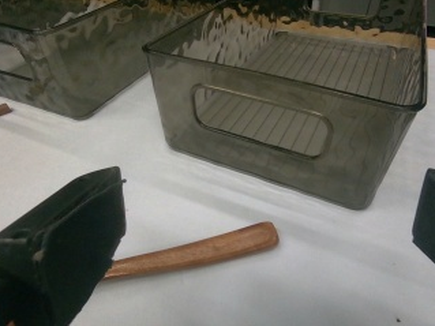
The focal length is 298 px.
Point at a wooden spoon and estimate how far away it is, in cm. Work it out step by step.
Location: (209, 247)
Edge pixels: (187, 244), (193, 267)
Size in the image = √((193 − 187)² + (267 − 244)²) = 24 px
Real size ≈ 1.2 cm
Depth = focal length × real size ÷ size in the image = 298 × 1.2 ÷ 24 = 14.9 cm
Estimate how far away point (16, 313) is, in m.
0.054
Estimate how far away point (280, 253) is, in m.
0.163
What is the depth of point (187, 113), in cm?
19.2
